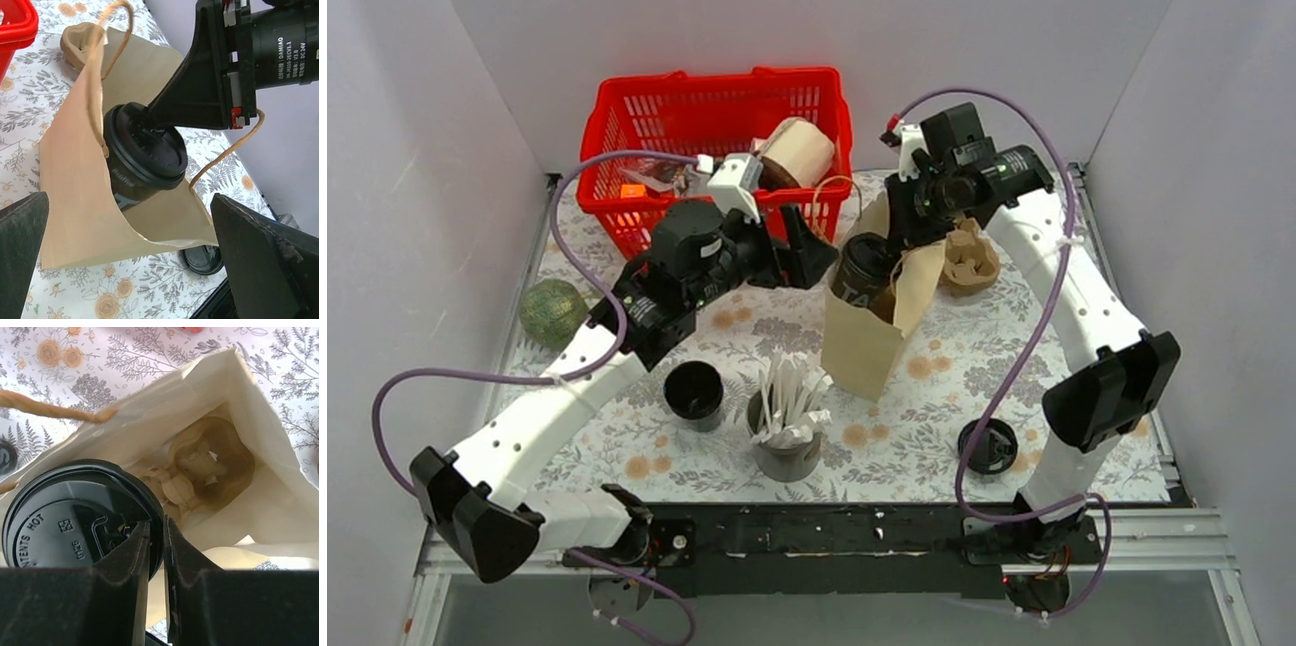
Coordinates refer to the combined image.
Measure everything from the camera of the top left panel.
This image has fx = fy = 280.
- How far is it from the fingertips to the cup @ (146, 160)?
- 0.083 meters.
